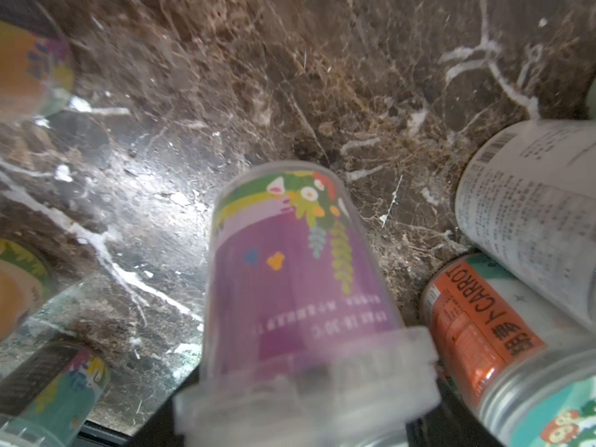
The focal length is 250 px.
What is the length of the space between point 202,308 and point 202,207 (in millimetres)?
74

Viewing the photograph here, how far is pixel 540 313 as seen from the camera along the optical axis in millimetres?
122

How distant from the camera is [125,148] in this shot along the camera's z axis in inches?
5.71

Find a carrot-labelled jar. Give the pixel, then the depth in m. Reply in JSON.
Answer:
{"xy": [477, 329], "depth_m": 0.137}

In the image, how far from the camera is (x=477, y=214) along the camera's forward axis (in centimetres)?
14.2

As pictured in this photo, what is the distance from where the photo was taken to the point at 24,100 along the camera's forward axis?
0.375ft

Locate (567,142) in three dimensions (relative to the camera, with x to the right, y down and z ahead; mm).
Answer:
(123, -34, 107)

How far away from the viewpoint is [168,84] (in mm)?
134

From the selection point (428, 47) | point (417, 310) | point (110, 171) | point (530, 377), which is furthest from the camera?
point (417, 310)

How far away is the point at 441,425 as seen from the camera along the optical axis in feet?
0.20

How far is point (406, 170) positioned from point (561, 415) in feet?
0.43

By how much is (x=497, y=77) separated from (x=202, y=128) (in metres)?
0.17

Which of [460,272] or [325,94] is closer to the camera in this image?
[325,94]

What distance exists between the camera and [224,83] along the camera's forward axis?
13.4cm

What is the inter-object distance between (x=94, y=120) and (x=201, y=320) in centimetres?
13.6

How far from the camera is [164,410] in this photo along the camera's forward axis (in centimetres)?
6.8

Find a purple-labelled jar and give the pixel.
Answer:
[295,271]

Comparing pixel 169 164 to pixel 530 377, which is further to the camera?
pixel 169 164

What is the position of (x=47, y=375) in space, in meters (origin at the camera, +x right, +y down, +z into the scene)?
(-0.164, 0.093, 0.174)
